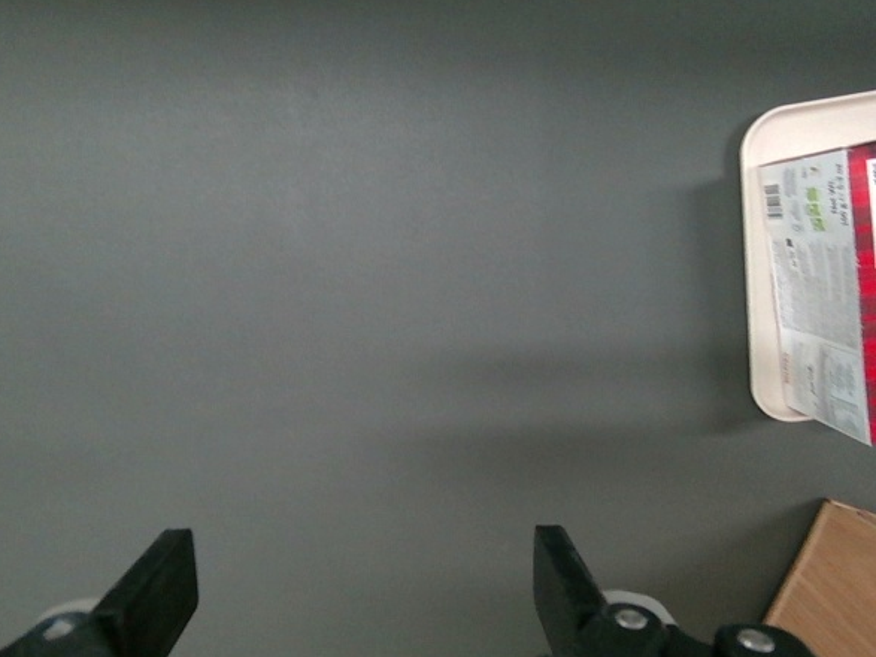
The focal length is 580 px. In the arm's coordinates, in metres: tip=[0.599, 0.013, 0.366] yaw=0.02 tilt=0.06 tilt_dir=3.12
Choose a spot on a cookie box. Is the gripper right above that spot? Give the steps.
Cookie box: at (834, 278)
Going straight down, the gripper lands at: (409, 337)
Error right in the image ≈ 0.317 m
Error up in the image ≈ 0.054 m
Image right, in the arm's axes = (cos(yaw), sin(yaw)) = (cos(0.02), sin(0.02)) = (1.000, 0.020)
Image up, in the arm's axes = (-sin(yaw), cos(yaw)) = (-0.020, 1.000)
Move = error right * image right + error up * image up = 0.317 * (1.000, 0.020) + 0.054 * (-0.020, 1.000) = (0.316, 0.060) m
Target = tip + move = (0.599, 0.013) + (0.316, 0.060) = (0.915, 0.073) m
Length of the move = sqrt(0.316^2 + 0.060^2) = 0.322 m
Lined up (within 0.02 m)? 0.322 >= 0.02, so no
